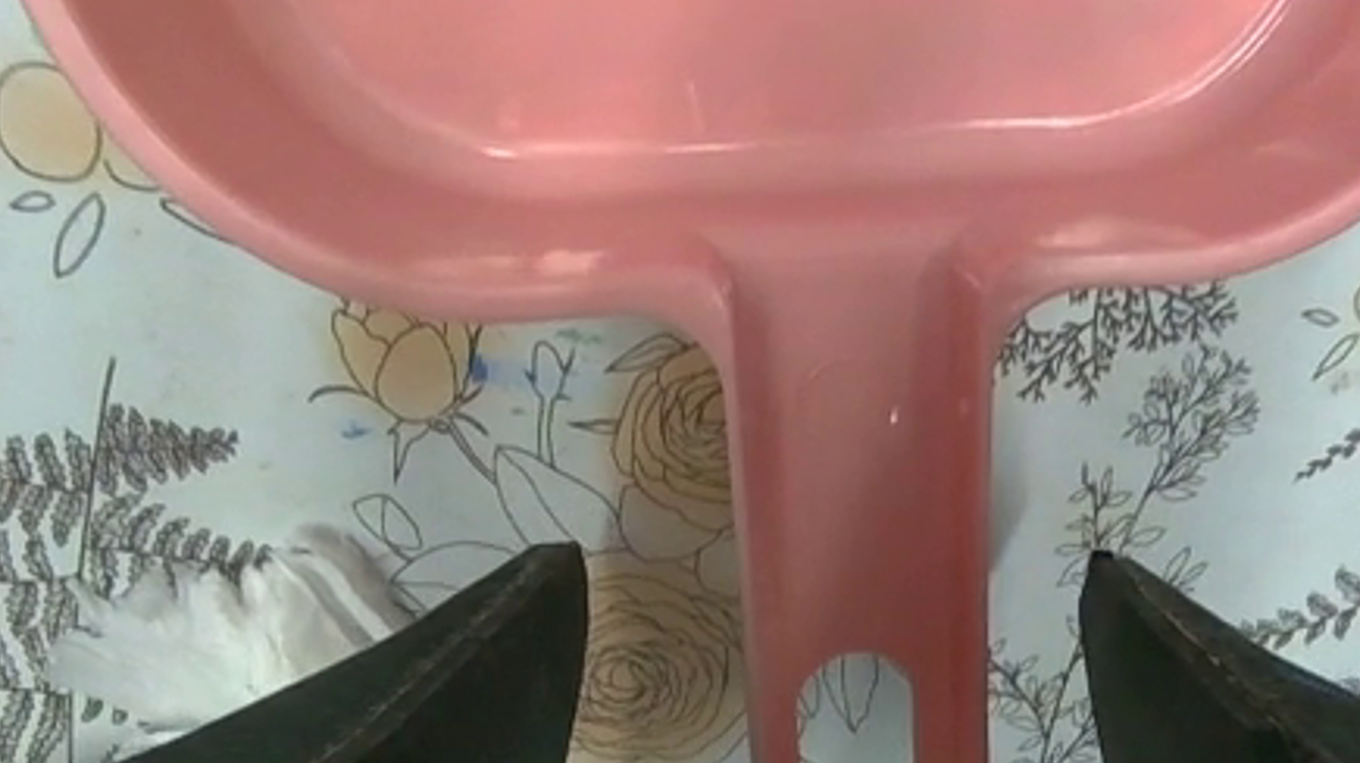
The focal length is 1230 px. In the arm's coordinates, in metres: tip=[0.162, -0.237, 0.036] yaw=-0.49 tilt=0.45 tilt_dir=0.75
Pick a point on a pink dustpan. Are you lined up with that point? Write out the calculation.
Pink dustpan: pixel (817, 23)
Where the gripper would land: (833, 581)
Gap right in the picture: about 0.001 m
Gap up in the picture: about 0.063 m
Picture right, in the arm's axes = (cos(yaw), sin(yaw)) = (cos(-0.49), sin(-0.49)) = (0.882, -0.471)
Picture up, in the arm's axes = (-sin(yaw), cos(yaw)) = (0.471, 0.882)
Move = gap right * picture right + gap up * picture up = 0.001 * (0.882, -0.471) + 0.063 * (0.471, 0.882) = (0.031, 0.055) m
New position = tip + move = (0.162, -0.237) + (0.031, 0.055) = (0.193, -0.182) m
Distance to move = sqrt(0.031^2 + 0.055^2) = 0.063 m
Lined up (within 0.02 m)? 0.063 >= 0.02, so no
